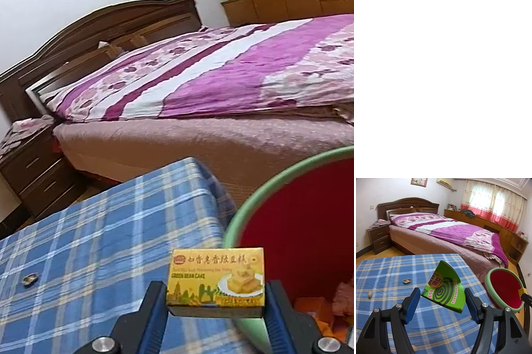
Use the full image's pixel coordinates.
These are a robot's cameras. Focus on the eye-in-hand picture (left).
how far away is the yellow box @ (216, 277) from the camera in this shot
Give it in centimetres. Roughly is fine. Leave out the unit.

12

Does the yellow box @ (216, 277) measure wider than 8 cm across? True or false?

false

